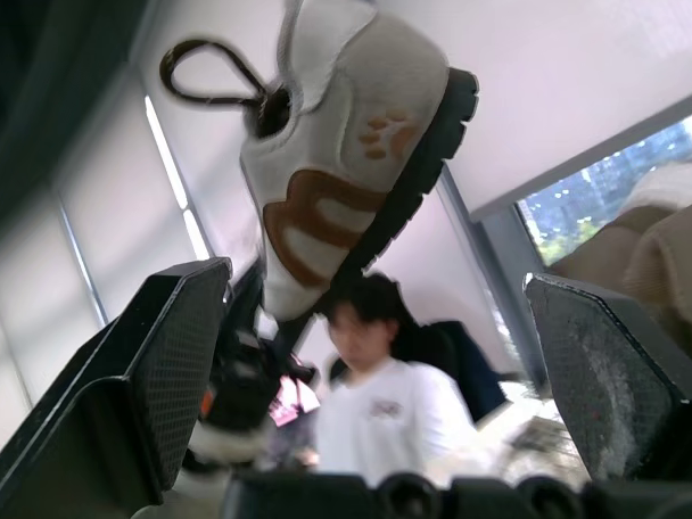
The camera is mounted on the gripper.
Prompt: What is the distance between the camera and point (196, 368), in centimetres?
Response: roughly 8.4 centimetres

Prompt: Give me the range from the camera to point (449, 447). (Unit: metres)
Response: roughly 0.853 metres

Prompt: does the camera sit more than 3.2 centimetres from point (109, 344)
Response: yes

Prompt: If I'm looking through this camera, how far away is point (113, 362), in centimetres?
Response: roughly 6.4 centimetres

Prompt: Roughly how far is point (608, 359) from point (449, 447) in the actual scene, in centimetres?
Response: roughly 86.8 centimetres

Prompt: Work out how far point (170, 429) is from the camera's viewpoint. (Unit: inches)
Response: roughly 2.9 inches

